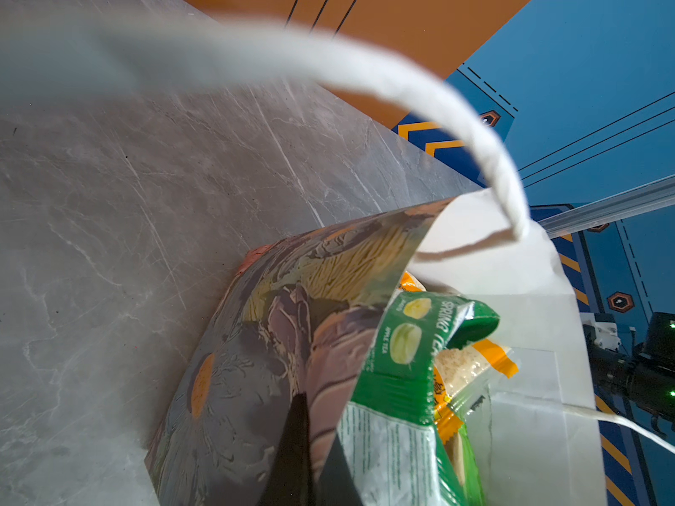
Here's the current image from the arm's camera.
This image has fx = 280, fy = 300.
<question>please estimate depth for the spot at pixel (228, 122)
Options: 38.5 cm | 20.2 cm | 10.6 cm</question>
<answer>38.5 cm</answer>
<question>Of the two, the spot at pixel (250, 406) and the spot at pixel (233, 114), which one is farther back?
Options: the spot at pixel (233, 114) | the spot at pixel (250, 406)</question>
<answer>the spot at pixel (233, 114)</answer>
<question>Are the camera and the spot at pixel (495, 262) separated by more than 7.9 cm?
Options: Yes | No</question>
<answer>Yes</answer>
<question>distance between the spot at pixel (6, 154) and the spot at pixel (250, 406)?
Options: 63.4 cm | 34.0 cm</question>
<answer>34.0 cm</answer>
